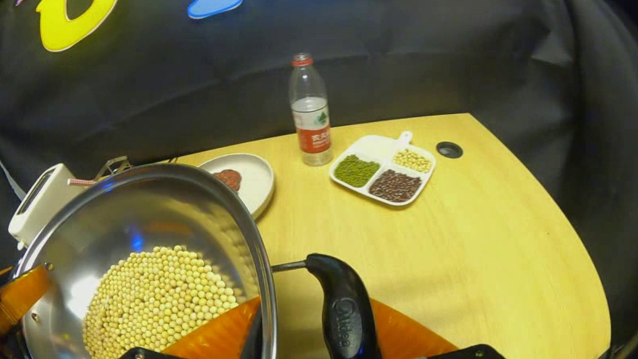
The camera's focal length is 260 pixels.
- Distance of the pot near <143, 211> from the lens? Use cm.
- Close to 19.2 cm.
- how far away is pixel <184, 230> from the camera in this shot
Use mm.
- 193 mm from the camera.
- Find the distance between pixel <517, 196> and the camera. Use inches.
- About 13.7 in.
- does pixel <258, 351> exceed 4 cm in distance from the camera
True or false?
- True.
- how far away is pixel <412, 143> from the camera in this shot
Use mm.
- Roughly 498 mm.
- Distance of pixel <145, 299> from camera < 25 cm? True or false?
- True.
